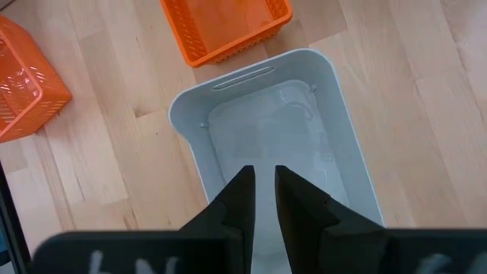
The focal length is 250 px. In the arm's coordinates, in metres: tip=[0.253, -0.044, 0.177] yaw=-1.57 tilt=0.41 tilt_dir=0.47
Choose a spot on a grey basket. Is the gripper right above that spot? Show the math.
Grey basket: at (262, 118)
Spot straight below the gripper: (284, 155)
Error right in the image ≈ -0.024 m
Error up in the image ≈ 0.042 m
Image right, in the arm's axes = (cos(yaw), sin(yaw)) = (cos(-1.57), sin(-1.57)) = (0.001, -1.000)
Image up, in the arm's axes = (-sin(yaw), cos(yaw)) = (1.000, 0.001)
Move = error right × image right + error up × image up = -0.024 × (0.001, -1.000) + 0.042 × (1.000, 0.001) = (0.042, 0.024) m
Goal = tip + move = (0.253, -0.044) + (0.042, 0.024) = (0.295, -0.020) m
Length of the move = √(0.042² + 0.024²) = 0.048 m
Lined up (within 0.02 m)? 0.048 ≥ 0.02, so no
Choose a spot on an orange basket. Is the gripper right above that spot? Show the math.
Orange basket: at (218, 27)
Spot straight below the gripper: (284, 155)
Error right in the image ≈ -0.076 m
Error up in the image ≈ 0.149 m
Image right, in the arm's axes = (cos(yaw), sin(yaw)) = (cos(-1.57), sin(-1.57)) = (0.001, -1.000)
Image up, in the arm's axes = (-sin(yaw), cos(yaw)) = (1.000, 0.001)
Move = error right × image right + error up × image up = -0.076 × (0.001, -1.000) + 0.149 × (1.000, 0.001) = (0.149, 0.076) m
Goal = tip + move = (0.253, -0.044) + (0.149, 0.076) = (0.402, 0.032) m
Length of the move = √(0.149² + 0.076²) = 0.167 m
Lined up (within 0.02 m)? 0.167 ≥ 0.02, so no
